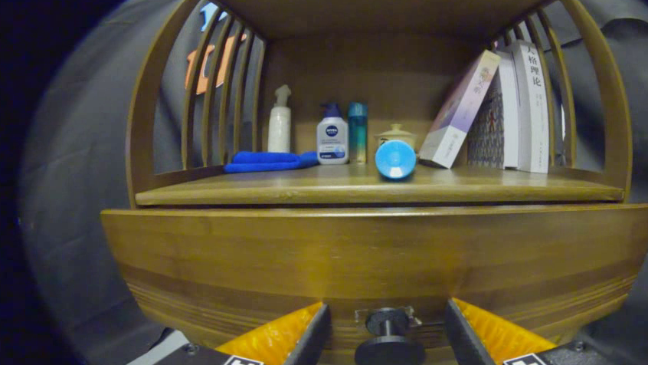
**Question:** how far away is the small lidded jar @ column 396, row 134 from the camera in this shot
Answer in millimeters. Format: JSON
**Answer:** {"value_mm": 406}

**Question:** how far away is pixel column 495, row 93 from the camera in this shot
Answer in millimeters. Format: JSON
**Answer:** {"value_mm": 312}

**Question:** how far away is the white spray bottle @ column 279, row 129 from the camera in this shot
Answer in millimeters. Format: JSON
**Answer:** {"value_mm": 483}

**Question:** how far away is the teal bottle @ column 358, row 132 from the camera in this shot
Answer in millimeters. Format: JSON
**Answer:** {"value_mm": 478}

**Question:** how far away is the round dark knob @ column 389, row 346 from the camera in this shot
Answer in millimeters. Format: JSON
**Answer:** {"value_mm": 91}

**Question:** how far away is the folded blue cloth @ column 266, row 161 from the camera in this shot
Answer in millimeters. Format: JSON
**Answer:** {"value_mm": 398}

